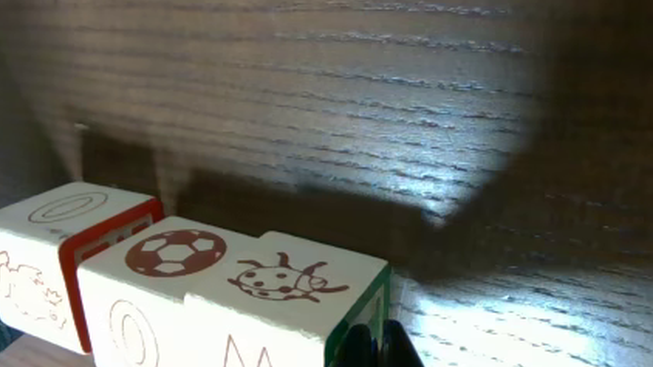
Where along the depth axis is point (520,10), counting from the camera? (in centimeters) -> 8.0
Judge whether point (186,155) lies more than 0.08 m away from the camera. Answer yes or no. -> yes
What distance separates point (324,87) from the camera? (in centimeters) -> 10.2
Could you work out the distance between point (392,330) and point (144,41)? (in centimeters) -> 8.7
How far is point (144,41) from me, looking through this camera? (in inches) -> 4.8
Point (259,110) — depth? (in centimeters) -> 11.1
